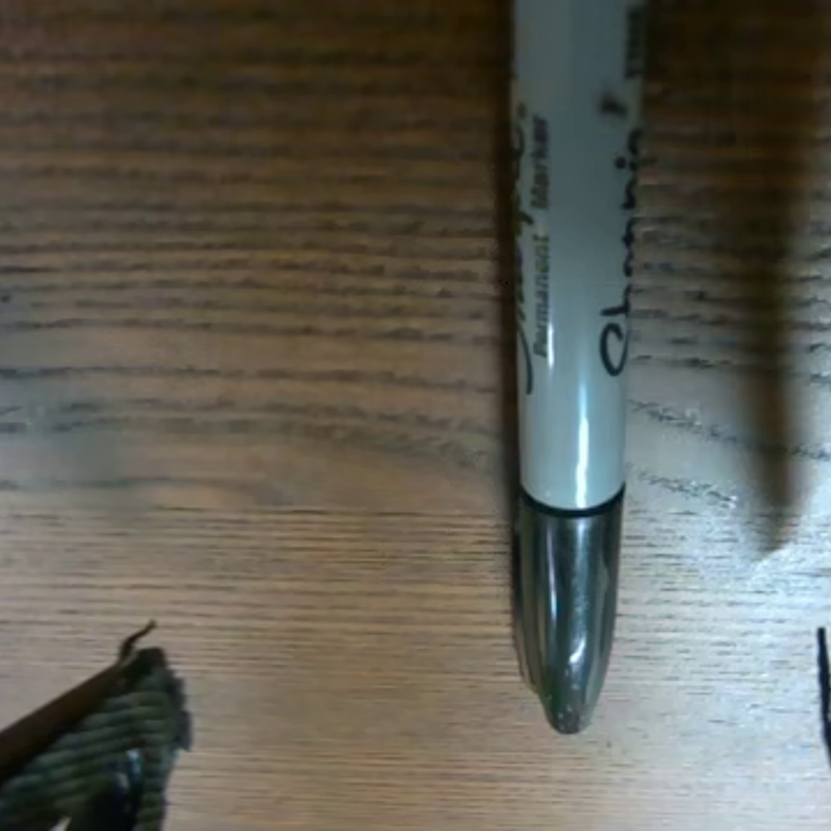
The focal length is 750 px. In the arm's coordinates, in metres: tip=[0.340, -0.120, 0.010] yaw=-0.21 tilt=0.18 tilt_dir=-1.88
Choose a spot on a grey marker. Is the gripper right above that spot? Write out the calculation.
Grey marker: pixel (578, 35)
Spot straight below the gripper: (508, 616)
Gap right in the image ≈ 0.005 m
Gap up in the image ≈ 0.074 m
Image right, in the arm's axes = (cos(yaw), sin(yaw)) = (cos(-0.21), sin(-0.21)) = (0.978, -0.208)
Image up, in the arm's axes = (-sin(yaw), cos(yaw)) = (0.208, 0.978)
Move = gap right × image right + gap up × image up = 0.005 × (0.978, -0.208) + 0.074 × (0.208, 0.978) = (0.020, 0.071) m
Target = tip + move = (0.340, -0.120) + (0.020, 0.071) = (0.360, -0.049) m
Length of the move = √(0.020² + 0.071²) = 0.074 m
Lined up (within 0.02 m)? 0.074 ≥ 0.02, so no
